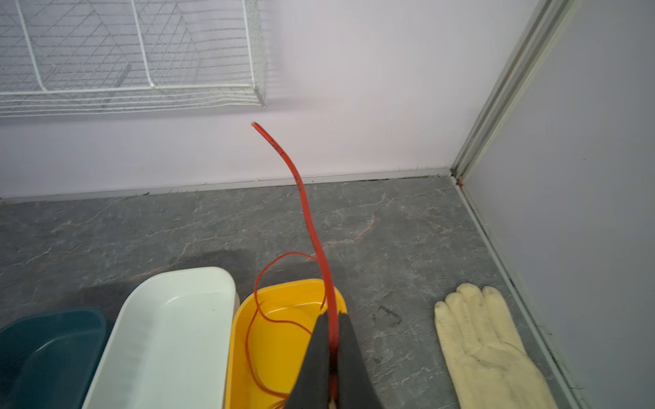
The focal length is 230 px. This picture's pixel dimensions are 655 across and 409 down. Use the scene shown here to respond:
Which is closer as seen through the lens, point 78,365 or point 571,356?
point 78,365

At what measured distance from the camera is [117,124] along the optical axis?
17.95 inches

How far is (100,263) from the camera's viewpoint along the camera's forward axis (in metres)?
0.446

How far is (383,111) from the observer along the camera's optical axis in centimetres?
48.8

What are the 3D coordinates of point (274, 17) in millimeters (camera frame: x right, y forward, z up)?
(-88, 352, 258)

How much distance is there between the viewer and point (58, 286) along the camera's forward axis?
420mm

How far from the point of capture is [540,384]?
32.8 cm

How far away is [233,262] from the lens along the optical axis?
0.446 m

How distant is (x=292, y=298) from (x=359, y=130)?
35.1cm

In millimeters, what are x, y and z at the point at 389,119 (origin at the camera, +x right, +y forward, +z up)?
(127, 503, 159)

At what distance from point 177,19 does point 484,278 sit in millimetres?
650

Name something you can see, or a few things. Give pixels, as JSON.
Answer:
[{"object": "thin red-orange cable", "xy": [330, 297]}]

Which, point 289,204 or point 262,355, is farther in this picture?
point 289,204

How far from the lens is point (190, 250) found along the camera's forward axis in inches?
18.21

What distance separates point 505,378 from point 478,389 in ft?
0.147

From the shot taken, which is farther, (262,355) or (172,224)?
(172,224)

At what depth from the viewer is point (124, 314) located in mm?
333

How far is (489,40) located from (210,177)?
63.7 centimetres
